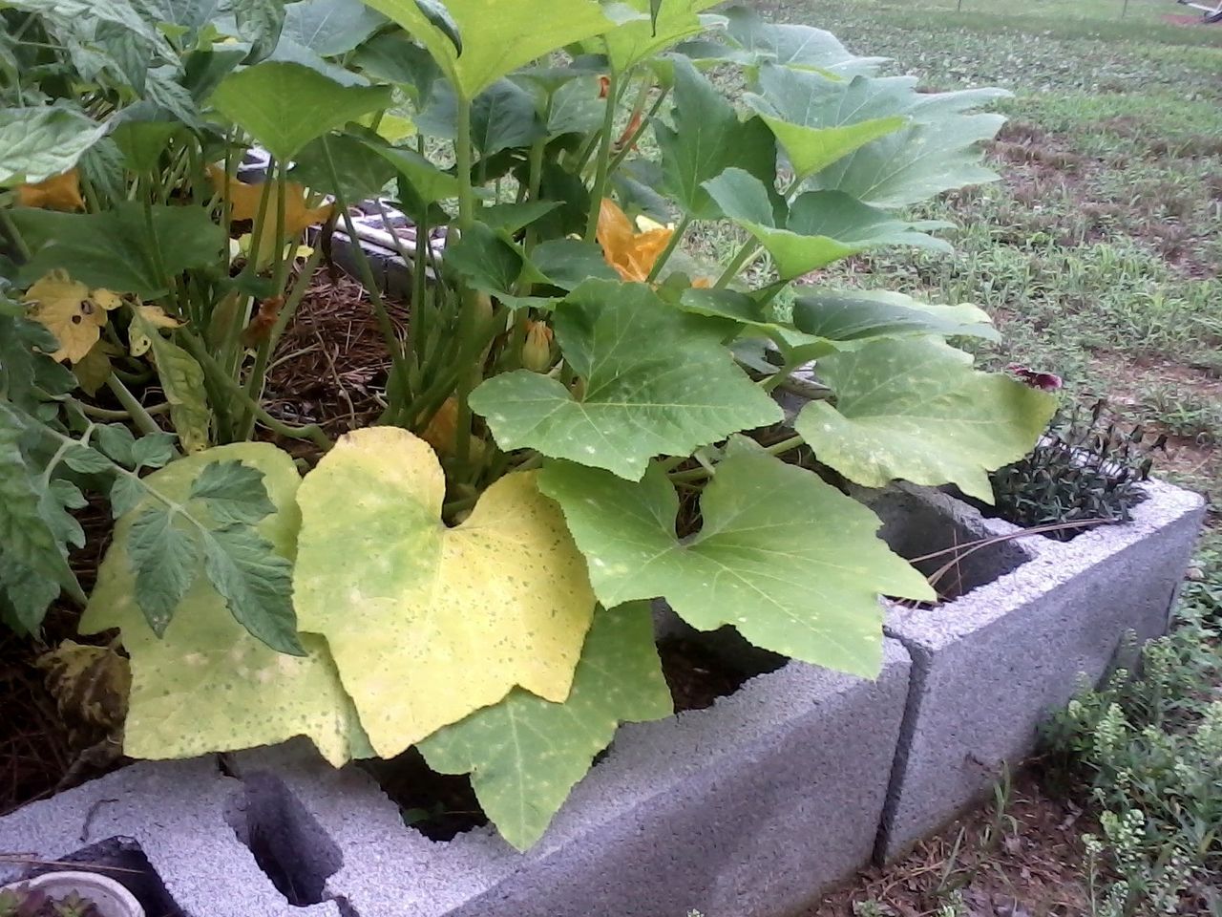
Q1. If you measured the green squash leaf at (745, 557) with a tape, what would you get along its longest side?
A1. approx. 10.3 inches

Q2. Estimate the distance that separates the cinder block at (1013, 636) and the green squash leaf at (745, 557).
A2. approx. 10.7 inches

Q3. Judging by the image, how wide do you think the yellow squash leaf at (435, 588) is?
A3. approx. 8.5 inches

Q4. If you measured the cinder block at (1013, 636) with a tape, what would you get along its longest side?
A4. approx. 14.1 inches

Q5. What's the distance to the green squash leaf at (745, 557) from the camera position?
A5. approx. 40.3 inches

